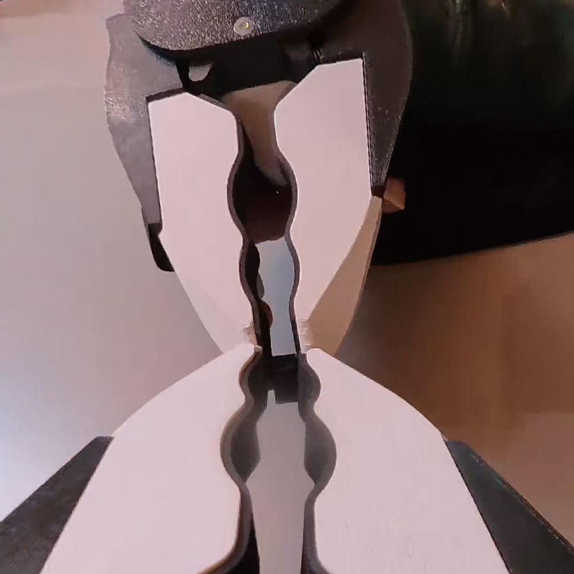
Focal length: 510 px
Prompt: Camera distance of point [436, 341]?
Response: 243 mm

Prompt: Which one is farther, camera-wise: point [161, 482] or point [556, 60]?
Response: point [556, 60]

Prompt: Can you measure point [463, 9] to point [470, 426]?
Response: 197 mm

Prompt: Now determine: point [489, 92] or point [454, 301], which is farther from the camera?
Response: point [489, 92]

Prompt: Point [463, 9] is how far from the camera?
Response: 275 mm

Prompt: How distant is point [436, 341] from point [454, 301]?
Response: 30 mm

